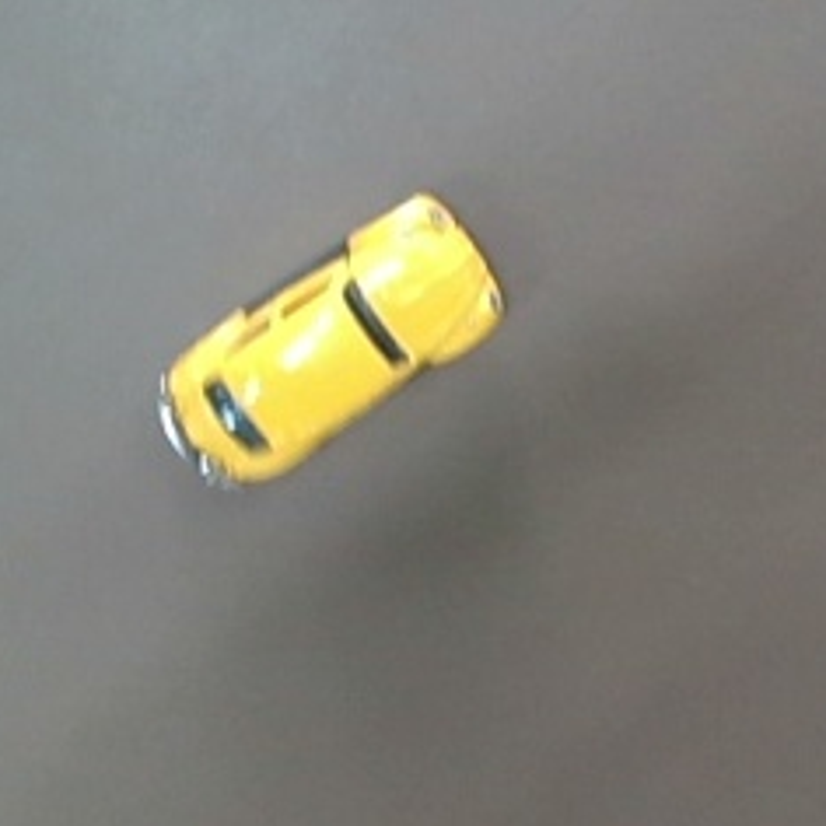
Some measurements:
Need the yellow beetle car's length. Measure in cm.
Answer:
11.2 centimeters.
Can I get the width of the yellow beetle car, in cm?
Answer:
4.7 centimeters.
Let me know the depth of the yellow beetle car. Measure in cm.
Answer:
40.6 centimeters.
